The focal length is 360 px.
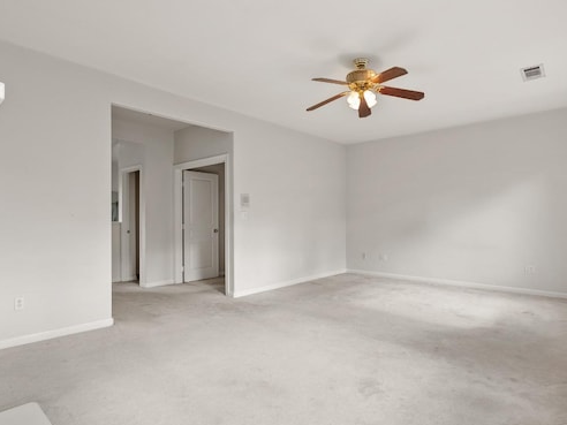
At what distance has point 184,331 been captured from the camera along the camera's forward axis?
3588 millimetres

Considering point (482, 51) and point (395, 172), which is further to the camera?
point (395, 172)

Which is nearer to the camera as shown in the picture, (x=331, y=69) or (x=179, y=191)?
(x=331, y=69)

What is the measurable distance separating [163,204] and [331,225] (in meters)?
3.02

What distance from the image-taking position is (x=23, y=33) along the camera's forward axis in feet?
10.3

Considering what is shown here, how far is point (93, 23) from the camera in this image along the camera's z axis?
2933 millimetres

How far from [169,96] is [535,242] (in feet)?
17.2

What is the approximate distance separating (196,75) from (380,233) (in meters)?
4.22

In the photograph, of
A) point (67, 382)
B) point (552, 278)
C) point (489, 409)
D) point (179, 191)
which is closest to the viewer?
point (489, 409)

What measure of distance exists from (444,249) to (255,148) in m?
3.46

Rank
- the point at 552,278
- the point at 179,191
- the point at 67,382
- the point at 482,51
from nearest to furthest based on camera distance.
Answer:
1. the point at 67,382
2. the point at 482,51
3. the point at 552,278
4. the point at 179,191

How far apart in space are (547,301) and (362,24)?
4218 mm

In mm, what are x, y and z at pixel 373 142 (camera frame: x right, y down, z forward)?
(1728, -1334, 6654)

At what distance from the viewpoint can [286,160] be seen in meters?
5.85

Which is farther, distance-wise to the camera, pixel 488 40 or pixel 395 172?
pixel 395 172

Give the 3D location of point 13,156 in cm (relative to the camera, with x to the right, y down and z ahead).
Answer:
(-237, -50, 333)

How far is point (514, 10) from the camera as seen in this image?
2.51m

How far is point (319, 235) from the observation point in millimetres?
6500

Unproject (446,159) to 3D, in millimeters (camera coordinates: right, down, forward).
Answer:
(2680, -870, 5655)

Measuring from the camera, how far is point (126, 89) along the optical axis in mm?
4032

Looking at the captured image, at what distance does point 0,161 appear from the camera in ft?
10.7

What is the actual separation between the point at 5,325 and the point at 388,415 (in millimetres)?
3268

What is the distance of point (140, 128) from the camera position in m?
5.84
